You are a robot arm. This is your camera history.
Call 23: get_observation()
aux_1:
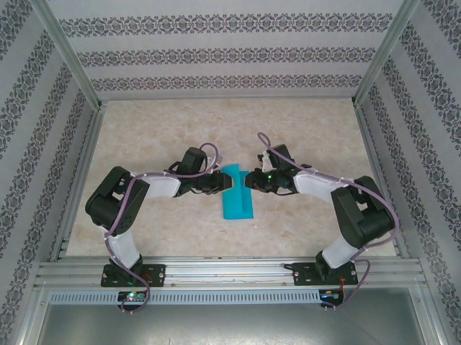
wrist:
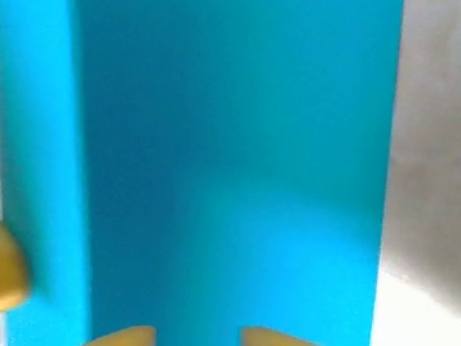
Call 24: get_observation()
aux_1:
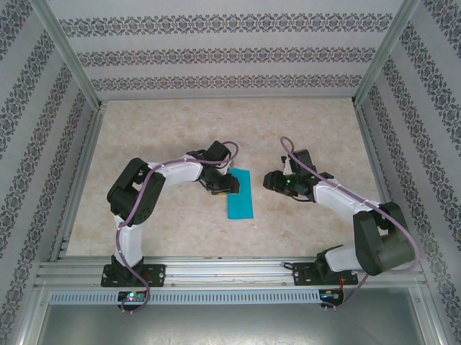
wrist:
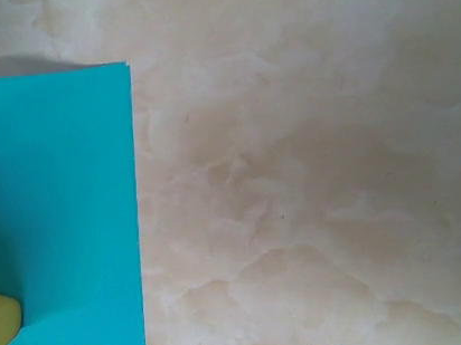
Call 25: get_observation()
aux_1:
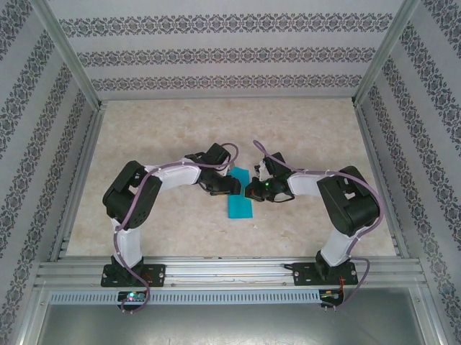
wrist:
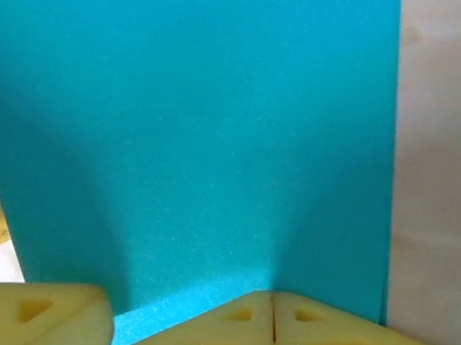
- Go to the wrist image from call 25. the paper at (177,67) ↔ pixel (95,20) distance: 16 millimeters
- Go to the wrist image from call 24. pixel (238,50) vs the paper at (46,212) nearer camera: Pixel (238,50)
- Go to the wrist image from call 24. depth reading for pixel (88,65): 181 millimeters
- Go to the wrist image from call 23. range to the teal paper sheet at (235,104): 128 millimeters
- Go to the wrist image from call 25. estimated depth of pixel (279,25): 66 millimeters
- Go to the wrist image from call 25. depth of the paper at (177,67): 76 millimeters
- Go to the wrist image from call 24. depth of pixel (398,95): 126 millimeters
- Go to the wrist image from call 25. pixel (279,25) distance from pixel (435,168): 30 millimeters
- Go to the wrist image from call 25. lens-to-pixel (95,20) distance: 77 millimeters
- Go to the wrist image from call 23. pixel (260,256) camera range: 129 millimeters
